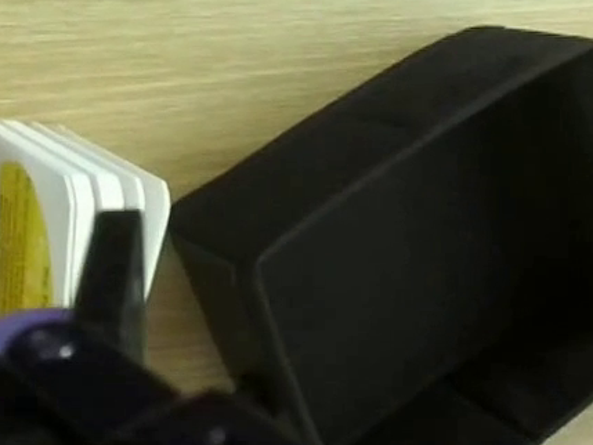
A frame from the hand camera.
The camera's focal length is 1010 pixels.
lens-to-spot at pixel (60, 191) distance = 26.0 centimeters
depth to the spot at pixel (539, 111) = 43.1 centimeters
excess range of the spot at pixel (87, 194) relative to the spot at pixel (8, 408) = 14.5 centimeters
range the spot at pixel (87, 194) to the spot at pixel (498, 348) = 25.6 centimeters
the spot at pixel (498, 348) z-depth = 46.1 centimeters
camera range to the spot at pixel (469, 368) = 45.7 centimeters
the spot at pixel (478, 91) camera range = 36.4 centimeters
